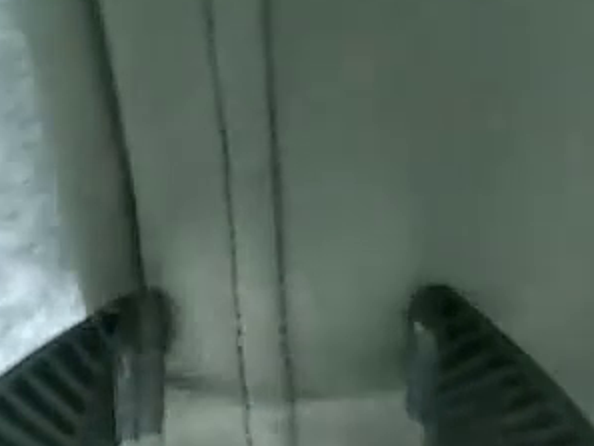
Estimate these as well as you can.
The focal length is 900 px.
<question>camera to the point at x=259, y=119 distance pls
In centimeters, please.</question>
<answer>Looks like 10.5 cm.</answer>
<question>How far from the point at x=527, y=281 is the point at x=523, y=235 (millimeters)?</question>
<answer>About 6 mm.</answer>
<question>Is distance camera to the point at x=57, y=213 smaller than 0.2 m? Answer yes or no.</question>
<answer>yes</answer>
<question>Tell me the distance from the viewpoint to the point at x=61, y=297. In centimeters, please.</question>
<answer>It's about 12.0 cm away.</answer>
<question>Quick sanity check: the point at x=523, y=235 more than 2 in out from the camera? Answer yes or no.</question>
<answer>yes</answer>
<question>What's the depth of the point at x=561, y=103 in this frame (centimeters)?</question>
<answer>10.6 cm.</answer>
